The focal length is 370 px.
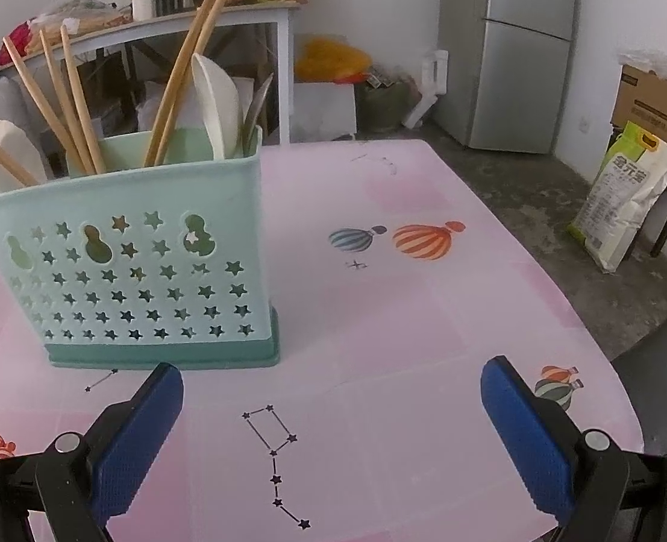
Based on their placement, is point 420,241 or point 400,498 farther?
point 420,241

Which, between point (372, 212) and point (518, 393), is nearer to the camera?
point (518, 393)

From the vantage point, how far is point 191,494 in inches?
6.46

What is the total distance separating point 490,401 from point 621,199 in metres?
1.318

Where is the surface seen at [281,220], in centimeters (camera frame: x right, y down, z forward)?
(-5.3, -5.2, 37.8)

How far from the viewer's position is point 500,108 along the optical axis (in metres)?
1.685

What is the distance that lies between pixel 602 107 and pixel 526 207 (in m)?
0.829

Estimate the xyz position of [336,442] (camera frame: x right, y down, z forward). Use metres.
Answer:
(0.002, 0.098, 0.196)

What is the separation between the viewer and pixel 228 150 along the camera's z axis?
165 mm

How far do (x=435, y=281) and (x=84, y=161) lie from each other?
0.922 ft

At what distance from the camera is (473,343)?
25.6 centimetres

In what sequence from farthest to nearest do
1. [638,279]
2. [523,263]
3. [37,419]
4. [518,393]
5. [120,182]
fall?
[638,279] → [523,263] → [37,419] → [120,182] → [518,393]

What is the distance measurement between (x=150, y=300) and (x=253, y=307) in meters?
0.061

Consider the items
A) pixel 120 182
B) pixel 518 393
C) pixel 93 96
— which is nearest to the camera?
pixel 518 393

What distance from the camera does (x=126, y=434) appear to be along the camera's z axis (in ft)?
0.231

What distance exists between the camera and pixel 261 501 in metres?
0.165

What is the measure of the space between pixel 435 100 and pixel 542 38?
30.66 inches

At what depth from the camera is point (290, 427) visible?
0.202 m

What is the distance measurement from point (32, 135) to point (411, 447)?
1.259 metres

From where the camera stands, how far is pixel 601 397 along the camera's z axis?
0.210 m

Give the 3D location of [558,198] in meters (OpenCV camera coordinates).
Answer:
(1.064, -0.338, 1.500)

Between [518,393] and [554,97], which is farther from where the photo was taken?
[554,97]

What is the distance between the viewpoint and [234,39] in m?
1.586
